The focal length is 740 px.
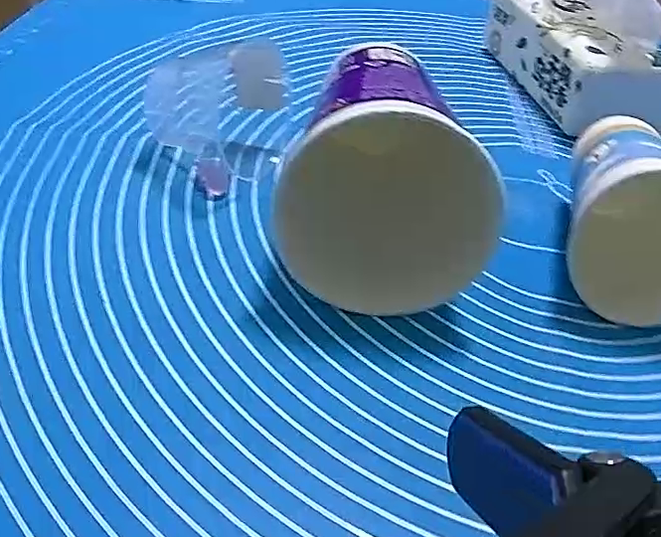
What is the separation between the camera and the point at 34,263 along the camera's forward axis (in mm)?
266

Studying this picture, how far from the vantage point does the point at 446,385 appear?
249 millimetres

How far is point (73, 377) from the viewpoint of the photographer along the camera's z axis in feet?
0.744

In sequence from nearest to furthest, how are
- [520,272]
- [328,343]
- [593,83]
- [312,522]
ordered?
[312,522] → [328,343] → [520,272] → [593,83]

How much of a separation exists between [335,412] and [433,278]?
60 mm

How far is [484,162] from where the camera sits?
0.238m

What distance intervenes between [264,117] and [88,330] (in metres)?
0.162

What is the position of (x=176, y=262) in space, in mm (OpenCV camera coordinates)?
(-59, -2, 280)

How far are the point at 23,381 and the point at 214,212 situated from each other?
11.7 centimetres

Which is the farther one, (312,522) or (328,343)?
(328,343)

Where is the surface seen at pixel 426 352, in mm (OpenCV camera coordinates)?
(34, 30, 261)

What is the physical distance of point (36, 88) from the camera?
0.378m

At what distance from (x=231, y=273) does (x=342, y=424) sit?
7.9 centimetres

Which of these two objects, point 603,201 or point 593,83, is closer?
point 603,201

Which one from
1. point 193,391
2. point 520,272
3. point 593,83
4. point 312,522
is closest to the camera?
point 312,522

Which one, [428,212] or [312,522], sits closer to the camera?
[312,522]

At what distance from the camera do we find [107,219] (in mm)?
296

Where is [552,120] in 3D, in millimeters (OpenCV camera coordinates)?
(135, -86, 428)

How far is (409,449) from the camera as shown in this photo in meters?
0.226

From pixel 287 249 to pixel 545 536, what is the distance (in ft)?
0.604

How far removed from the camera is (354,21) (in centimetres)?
51.6

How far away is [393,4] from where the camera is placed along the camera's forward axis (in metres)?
0.555
